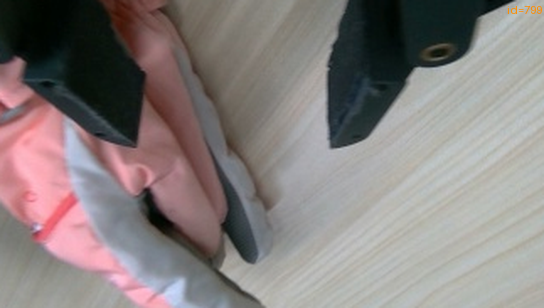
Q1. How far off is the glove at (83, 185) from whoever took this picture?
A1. Approximately 12 centimetres.

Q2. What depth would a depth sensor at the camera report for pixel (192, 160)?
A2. Approximately 17 centimetres.

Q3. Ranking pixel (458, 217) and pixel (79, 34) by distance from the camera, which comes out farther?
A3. Pixel (458, 217).

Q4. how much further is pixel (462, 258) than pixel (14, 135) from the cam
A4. Approximately 11 centimetres.

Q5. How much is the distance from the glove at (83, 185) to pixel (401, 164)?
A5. Approximately 15 centimetres.

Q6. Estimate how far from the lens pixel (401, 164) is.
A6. Approximately 20 centimetres.

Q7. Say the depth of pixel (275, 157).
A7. Approximately 21 centimetres.

